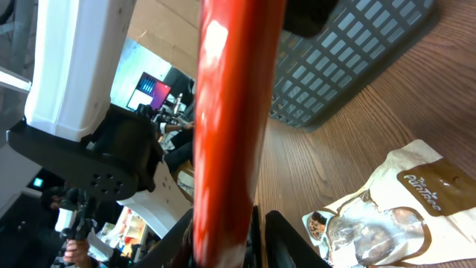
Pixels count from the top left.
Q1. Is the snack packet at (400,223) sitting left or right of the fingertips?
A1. right

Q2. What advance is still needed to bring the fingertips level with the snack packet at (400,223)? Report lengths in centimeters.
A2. 15.0 cm

